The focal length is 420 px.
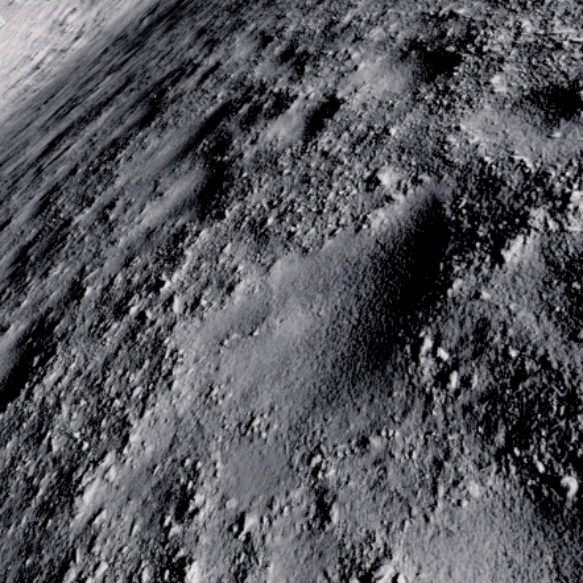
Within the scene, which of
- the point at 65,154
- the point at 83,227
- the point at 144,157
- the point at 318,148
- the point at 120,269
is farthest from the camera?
the point at 65,154

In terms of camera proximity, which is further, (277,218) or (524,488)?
(277,218)

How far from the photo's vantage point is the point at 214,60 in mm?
7751

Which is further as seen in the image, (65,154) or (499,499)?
(65,154)

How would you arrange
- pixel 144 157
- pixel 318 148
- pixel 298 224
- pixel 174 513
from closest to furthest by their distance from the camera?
pixel 174 513, pixel 298 224, pixel 318 148, pixel 144 157

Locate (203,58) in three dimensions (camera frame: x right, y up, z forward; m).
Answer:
(-1.50, 4.07, 8.26)

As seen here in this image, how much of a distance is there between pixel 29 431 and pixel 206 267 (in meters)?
1.56

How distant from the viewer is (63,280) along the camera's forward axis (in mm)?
4327

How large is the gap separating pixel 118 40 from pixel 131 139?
597 inches

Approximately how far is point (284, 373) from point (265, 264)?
937mm

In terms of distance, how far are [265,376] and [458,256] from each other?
110 cm

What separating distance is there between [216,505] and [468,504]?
3.35 feet

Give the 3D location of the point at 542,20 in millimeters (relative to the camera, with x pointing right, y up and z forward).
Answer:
(1824, 1933, 3126)

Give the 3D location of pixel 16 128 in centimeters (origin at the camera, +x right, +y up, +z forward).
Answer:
(-934, 544, 1633)

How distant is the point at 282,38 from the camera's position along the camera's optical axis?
254 inches

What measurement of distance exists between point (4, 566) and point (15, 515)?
279 millimetres

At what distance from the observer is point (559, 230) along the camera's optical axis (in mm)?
1805

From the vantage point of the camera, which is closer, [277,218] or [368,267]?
[368,267]

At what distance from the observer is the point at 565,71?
8.44 feet

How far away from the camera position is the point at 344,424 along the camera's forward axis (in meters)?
1.67

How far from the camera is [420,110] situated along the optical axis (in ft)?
10.3

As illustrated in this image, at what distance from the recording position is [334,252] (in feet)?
8.19

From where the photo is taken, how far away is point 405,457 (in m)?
1.45
